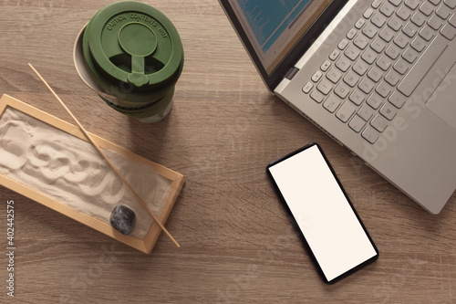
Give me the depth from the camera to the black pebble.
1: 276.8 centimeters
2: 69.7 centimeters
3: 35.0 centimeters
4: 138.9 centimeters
2
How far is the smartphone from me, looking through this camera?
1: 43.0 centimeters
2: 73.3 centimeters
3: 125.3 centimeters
2
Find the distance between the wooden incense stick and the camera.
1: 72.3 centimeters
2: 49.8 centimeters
1
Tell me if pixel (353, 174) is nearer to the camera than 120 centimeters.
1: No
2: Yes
2
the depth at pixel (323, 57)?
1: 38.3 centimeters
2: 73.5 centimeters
2
